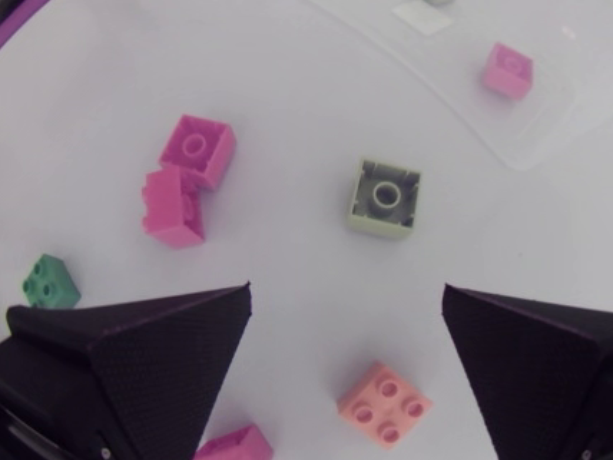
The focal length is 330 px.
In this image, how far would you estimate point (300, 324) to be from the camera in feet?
0.513

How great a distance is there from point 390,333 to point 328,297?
0.117 feet

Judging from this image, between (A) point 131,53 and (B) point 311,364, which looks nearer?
(B) point 311,364

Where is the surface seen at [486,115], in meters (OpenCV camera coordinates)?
(0.119, -0.077, 0.185)

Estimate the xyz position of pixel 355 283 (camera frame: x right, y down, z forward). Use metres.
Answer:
(0.024, 0.027, 0.161)

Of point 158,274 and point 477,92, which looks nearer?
point 158,274

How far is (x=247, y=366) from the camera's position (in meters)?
0.152

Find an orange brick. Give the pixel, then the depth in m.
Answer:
(381,401), 0.127 m

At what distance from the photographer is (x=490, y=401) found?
6.7cm

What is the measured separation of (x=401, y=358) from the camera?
0.149 meters

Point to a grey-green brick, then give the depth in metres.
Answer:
(385, 195), 0.155 metres

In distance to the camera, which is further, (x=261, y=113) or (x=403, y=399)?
(x=261, y=113)

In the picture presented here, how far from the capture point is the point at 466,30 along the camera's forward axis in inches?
8.20

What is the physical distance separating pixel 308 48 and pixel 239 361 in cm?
20.2

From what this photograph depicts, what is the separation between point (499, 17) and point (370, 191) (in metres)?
0.237

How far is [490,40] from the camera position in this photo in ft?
0.675

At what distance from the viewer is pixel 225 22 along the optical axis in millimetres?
216

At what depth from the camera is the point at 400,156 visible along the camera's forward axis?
0.584ft

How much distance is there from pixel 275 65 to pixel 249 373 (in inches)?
7.42
